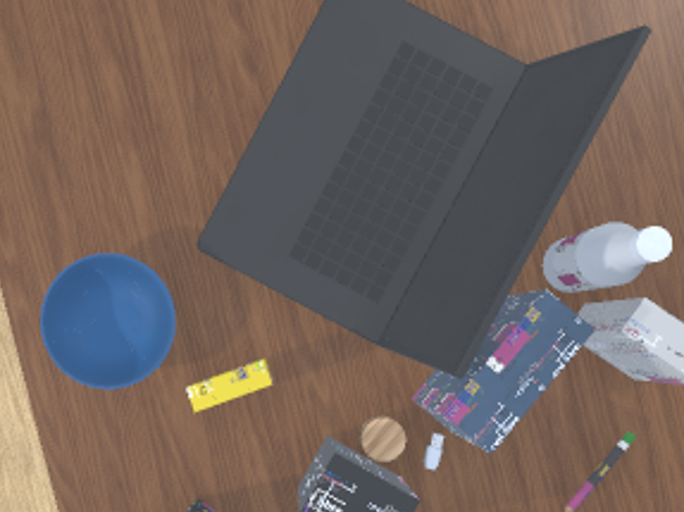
Input: Can you tell how far the point at (642, 127) is from the camera?
Output: 107.3cm.
Input: Does the point at (656, 91) lie beyond 220cm of the camera?
Output: No.
Input: What distance separates the box at (229, 384) from the camera?
Output: 94.1cm.
Input: Let me know the depth of the point at (504, 417).
Output: 83.5cm.
Input: How far away from the viewer does the point at (604, 460) sit?
Output: 103.3cm.
Input: How far away does the point at (384, 132) sit from the point where this was shot?
Output: 104.2cm.
Input: Give me the direct distance from the point at (430, 167) to the box at (229, 384).
Output: 32.3cm.
Input: Estimate how far from the lens the point at (430, 167) is.
Output: 104.1cm.
